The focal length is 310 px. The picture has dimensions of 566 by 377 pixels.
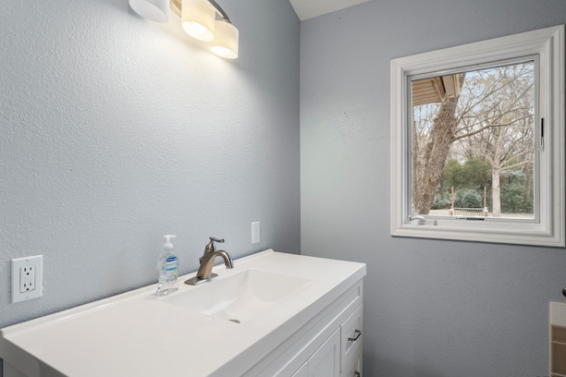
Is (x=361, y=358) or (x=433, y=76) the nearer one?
(x=361, y=358)

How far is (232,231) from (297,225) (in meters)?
0.65

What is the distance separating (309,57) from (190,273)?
157 centimetres

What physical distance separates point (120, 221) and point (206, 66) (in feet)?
2.48

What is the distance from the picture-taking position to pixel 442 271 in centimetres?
166

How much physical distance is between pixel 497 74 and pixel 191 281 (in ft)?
6.05

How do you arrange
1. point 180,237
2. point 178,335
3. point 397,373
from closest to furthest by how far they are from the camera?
point 178,335, point 180,237, point 397,373

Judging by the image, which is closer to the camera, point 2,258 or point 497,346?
point 2,258

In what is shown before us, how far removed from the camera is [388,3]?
5.87 feet

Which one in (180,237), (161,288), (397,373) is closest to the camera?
(161,288)

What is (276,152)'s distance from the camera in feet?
6.04

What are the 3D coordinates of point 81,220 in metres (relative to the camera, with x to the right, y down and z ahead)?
(-0.61, 0.10, 0.94)

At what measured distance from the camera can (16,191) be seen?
0.80 m

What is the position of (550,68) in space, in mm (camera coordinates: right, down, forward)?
(1241, -555, 1411)

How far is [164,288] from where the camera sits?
106 centimetres

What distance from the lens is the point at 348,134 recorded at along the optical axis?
1911mm

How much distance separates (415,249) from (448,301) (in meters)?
0.31

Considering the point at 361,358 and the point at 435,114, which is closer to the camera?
the point at 361,358

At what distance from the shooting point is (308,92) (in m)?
2.06

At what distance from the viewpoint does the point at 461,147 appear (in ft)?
5.62

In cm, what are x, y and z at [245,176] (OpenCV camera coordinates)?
(-20, -6, 159)

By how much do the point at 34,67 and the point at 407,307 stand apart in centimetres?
194

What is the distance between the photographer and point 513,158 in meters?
1.59
